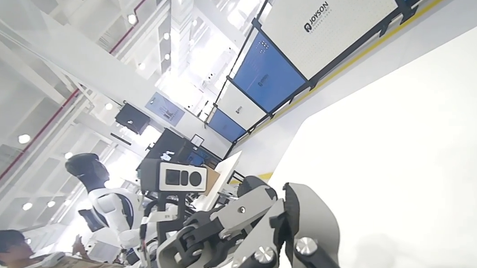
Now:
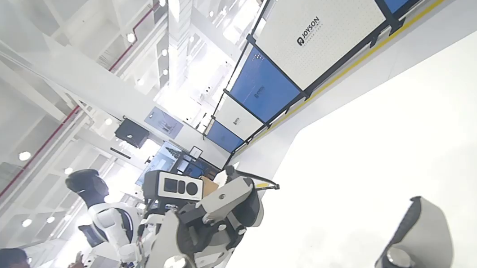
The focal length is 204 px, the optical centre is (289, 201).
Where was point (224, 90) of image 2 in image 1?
[227, 77]
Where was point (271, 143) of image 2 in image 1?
[274, 133]
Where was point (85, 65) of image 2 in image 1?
[85, 46]
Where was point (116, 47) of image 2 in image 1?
[116, 29]
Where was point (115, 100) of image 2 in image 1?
[116, 85]
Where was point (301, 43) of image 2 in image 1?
[308, 29]
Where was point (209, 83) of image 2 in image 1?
[211, 70]
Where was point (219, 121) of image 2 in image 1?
[221, 109]
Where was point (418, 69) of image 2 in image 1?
[436, 54]
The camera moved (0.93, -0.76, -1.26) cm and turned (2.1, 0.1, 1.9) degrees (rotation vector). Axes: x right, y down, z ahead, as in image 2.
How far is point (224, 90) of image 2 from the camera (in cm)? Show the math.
In image 1: (227, 77)
Lens distortion: small
Corrected for the turn = (227, 77) rotated by (-2.1, -0.1, -1.9) degrees = (224, 89)
Parallax in y = 89 − 90 = -1 px, too small to triangulate
Depth by eye ≈ 357.0 cm
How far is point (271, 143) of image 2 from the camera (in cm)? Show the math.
In image 1: (274, 133)
Lens distortion: small
Corrected for the turn = (274, 133) rotated by (-2.1, -0.1, -1.9) degrees = (272, 142)
Parallax in x = 272 − 271 = 1 px, too small to triangulate
Depth by eye ≈ 326.6 cm
